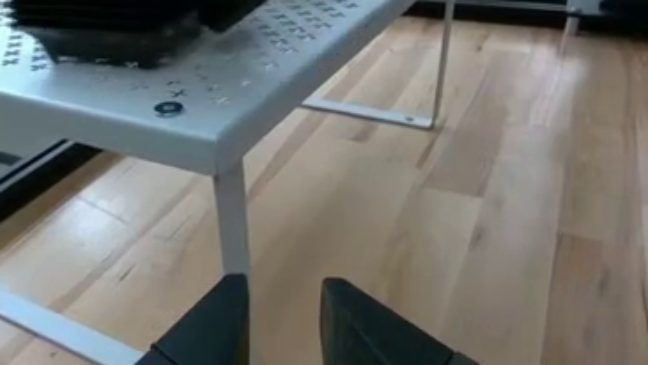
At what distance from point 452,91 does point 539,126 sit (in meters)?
0.09

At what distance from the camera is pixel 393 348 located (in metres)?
0.08

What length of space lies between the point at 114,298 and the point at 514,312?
22.1 cm

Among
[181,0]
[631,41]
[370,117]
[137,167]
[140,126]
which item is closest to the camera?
[140,126]

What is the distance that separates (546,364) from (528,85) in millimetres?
339

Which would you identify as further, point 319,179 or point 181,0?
point 319,179

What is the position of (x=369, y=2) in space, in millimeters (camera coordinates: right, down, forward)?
(21, -89, 293)

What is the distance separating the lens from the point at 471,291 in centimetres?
33.2

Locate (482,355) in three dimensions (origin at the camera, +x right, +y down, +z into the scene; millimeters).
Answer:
(77, 86, 293)

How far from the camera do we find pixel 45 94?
0.20 metres

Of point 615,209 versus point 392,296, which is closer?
point 392,296

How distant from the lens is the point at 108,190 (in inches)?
16.08

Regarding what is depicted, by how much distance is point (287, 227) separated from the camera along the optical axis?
37.9cm

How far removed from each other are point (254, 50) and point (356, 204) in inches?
7.33

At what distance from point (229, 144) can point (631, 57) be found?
22.56 inches

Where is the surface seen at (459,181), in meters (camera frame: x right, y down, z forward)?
(0.094, 0.000, 0.425)

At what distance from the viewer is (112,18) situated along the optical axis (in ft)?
0.66

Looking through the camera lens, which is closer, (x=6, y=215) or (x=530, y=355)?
(x=530, y=355)

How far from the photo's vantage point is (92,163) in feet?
1.45

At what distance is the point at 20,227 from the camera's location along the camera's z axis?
36.8cm

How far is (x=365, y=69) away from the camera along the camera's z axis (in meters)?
0.60

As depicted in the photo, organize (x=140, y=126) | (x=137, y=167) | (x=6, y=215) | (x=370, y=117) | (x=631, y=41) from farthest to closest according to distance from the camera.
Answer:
(x=631, y=41), (x=370, y=117), (x=137, y=167), (x=6, y=215), (x=140, y=126)

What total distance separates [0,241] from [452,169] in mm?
322
